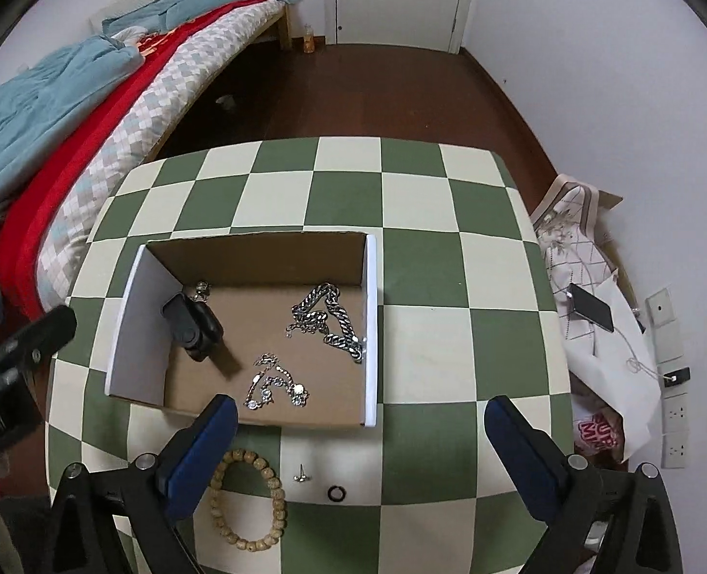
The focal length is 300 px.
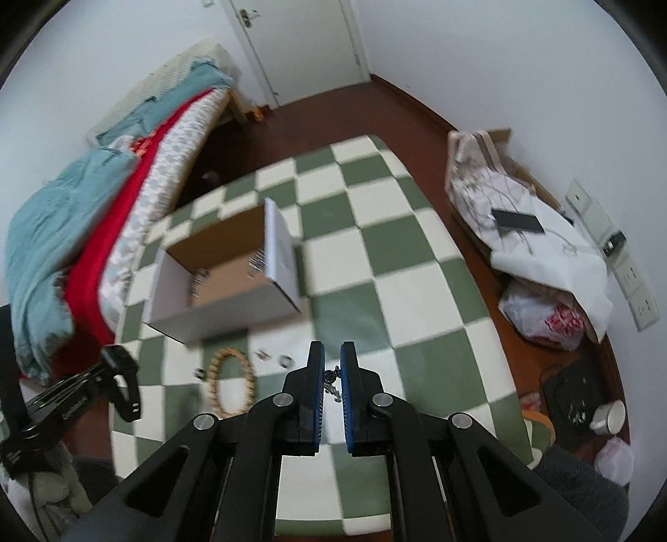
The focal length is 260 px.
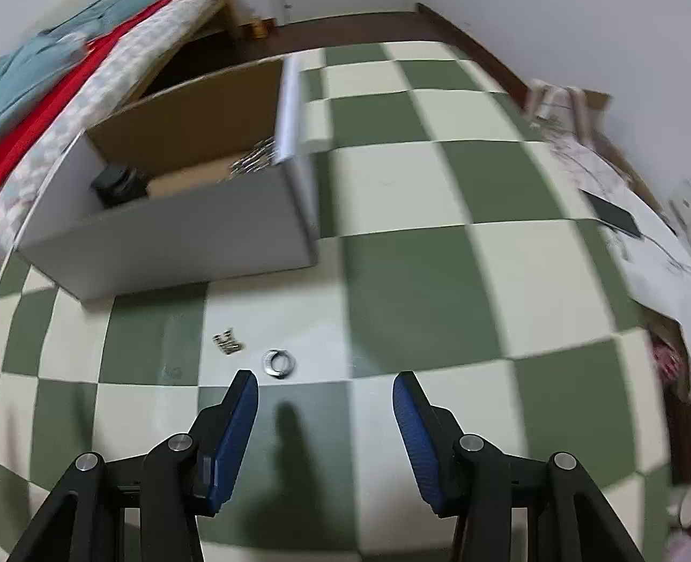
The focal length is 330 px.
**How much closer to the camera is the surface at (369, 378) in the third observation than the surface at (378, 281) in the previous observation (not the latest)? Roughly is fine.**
5 in

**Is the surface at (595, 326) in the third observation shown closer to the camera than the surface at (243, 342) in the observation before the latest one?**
yep

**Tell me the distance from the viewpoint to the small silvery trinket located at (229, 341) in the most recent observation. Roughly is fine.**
approx. 6 in

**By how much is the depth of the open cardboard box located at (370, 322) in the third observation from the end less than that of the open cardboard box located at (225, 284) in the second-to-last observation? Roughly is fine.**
6 in

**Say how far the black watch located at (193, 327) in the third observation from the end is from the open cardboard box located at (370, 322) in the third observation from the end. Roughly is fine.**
approx. 5 in

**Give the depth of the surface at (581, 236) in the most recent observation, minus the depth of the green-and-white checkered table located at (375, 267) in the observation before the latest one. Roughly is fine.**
-4 in

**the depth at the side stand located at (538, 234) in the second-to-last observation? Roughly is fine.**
approx. 19 in

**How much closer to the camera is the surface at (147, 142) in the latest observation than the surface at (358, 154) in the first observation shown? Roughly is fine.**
5 in

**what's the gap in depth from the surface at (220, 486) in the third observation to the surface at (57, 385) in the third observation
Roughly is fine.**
approx. 4 in

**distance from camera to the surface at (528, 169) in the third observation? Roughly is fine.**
approx. 8 in

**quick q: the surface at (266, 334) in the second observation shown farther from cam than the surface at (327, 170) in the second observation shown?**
nope

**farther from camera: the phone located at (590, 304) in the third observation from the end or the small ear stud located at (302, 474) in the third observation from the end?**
the phone

